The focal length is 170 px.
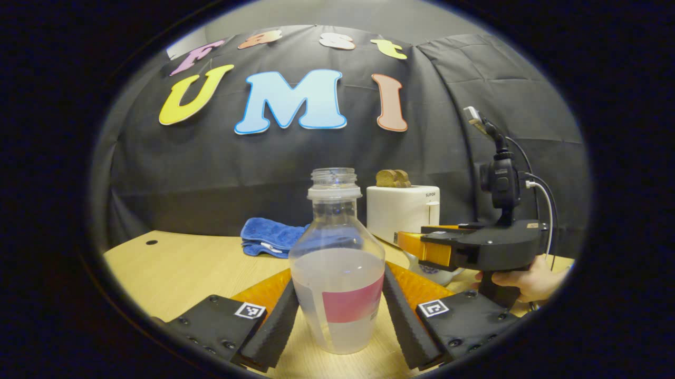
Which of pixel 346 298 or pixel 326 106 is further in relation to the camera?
pixel 326 106

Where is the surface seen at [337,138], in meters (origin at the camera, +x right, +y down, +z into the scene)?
(-0.002, -0.210, 0.538)

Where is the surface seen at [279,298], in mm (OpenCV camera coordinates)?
(-37, 77, 83)

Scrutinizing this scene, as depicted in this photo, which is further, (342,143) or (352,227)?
(342,143)

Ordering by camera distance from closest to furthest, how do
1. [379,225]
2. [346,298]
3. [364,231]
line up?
[346,298] < [364,231] < [379,225]

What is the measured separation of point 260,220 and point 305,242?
0.46 meters

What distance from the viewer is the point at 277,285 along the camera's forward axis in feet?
0.33

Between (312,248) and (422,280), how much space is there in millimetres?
85

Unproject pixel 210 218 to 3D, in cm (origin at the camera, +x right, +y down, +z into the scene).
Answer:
(-46.0, 10.3, 47.5)

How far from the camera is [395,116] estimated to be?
570 millimetres

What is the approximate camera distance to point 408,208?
379mm

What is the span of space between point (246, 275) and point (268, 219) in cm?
25.9

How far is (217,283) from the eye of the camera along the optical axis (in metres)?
0.22

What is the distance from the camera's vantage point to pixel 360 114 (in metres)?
0.55

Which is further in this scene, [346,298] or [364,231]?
[364,231]

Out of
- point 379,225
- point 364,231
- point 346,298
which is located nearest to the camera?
point 346,298

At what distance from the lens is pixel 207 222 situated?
1.554 feet

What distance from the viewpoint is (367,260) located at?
0.305ft

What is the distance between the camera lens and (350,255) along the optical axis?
0.09m

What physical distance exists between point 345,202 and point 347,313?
0.281 feet

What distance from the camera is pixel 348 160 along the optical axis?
0.55 meters

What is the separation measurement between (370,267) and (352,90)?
26.57 inches

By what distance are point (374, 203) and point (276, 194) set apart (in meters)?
0.31
